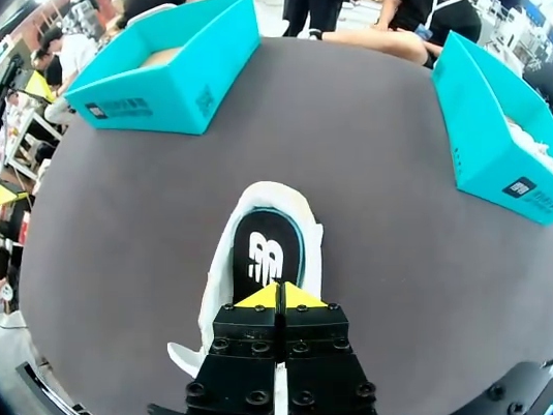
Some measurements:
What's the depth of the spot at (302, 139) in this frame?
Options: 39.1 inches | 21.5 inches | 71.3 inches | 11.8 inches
11.8 inches

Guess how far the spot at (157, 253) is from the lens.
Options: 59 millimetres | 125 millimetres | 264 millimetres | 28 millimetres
264 millimetres

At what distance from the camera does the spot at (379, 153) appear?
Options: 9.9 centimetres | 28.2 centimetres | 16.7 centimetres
28.2 centimetres

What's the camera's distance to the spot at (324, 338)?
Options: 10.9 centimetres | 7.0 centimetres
7.0 centimetres

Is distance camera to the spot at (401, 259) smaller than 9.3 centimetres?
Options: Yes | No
No

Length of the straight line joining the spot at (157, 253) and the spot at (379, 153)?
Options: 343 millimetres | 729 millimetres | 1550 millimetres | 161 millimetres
343 millimetres

